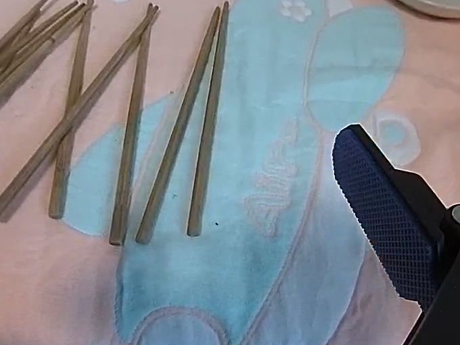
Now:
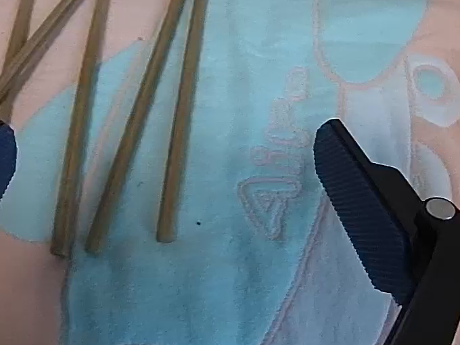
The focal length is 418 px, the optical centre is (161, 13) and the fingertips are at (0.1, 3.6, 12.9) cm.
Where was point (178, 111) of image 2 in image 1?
[202, 145]
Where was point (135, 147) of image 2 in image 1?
[171, 170]
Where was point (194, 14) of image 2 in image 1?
[214, 74]
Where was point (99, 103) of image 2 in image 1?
[142, 139]
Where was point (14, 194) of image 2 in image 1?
[78, 202]
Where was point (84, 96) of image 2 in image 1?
[132, 132]
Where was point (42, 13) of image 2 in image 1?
[95, 67]
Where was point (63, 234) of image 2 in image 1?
[119, 229]
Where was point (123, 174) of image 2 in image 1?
[163, 189]
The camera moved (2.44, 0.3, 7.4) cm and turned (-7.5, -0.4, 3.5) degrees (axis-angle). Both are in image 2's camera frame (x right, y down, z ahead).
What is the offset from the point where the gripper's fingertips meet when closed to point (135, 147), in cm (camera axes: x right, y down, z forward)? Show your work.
Match in image 1: (171, 170)
Lens distortion: small
Corrected for the turn = (171, 170) rotated by (7.5, 0.4, -3.5) degrees = (181, 109)
Parallax in x = 181 - 135 = 46 px
Pixels from centre = 181 - 161 = 20 px
Depth = (focal length × move right - pixels from centre × move ahead) / parallax = (418 × 2.44 - 20 × 7.4) / 46 = (1019.92 - 148) / 46 = 871.92 / 46 = 19.0 cm
Right of the camera ≈ -1.2 cm
Down from the camera ≈ 6.3 cm
Offset = (right, down, depth) - fingertips = (-1.2, 6.3, 19.0) - (0.1, 3.6, 12.9) = (-1.3, 2.7, 6.1) cm
Between the fingers? no
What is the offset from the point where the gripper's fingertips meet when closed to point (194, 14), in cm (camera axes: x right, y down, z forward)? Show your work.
Match in image 1: (214, 74)
Lens distortion: small
Corrected for the turn = (214, 74) rotated by (7.5, 0.4, -3.5) degrees = (218, 16)
Parallax in x = 218 - 194 = 24 px
Pixels from centre = 218 - 161 = 57 px
Depth = (focal length × move right - pixels from centre × move ahead) / parallax = (418 × 2.44 - 57 × 7.4) / 24 = (1019.92 - 421.8) / 24 = 598.12 / 24 = 24.9 cm
Right of the camera = (x - centre x) × depth / focal length = (194 - 161) × 24.9 / 418 = 2.0 cm
Down from the camera = (y - centre y) × depth / focal length = (14 - 13) × 24.9 / 418 = 0.1 cm
Offset = (right, down, depth) - fingertips = (2.0, 0.1, 24.9) - (0.1, 3.6, 12.9) = (1.9, -3.5, 12.0) cm
Between the fingers? no
